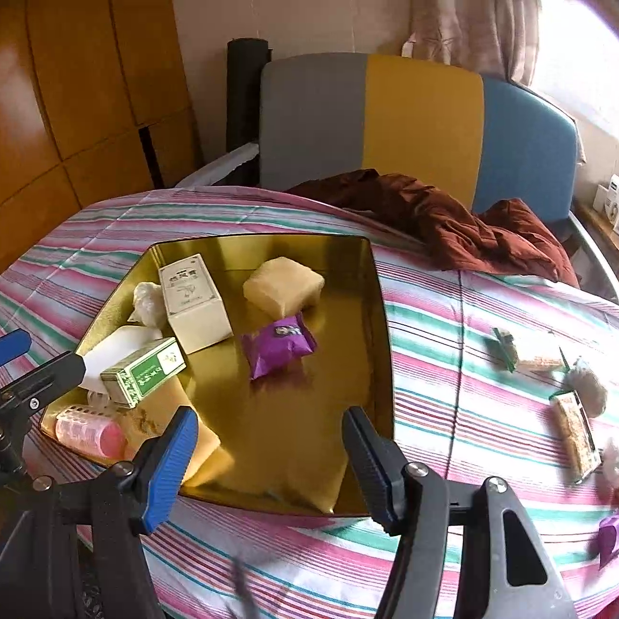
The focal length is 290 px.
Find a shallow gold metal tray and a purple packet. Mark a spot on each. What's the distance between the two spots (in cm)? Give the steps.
Shallow gold metal tray: at (276, 426), depth ≈ 23.1 cm
Purple packet: at (284, 340), depth ≈ 24.6 cm
Difference in the image plane ≈ 7.1 cm
Depth difference = 24.6 − 23.1 = 1.5 cm
Straight-line distance = √(difference in the image plane² + depth difference²) = √(7.1² + 1.5²) = 7.3 cm
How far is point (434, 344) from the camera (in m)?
0.264
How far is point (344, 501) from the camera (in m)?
0.184
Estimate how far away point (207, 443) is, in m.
0.191
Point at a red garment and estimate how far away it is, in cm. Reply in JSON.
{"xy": [499, 241], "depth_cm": 31.9}
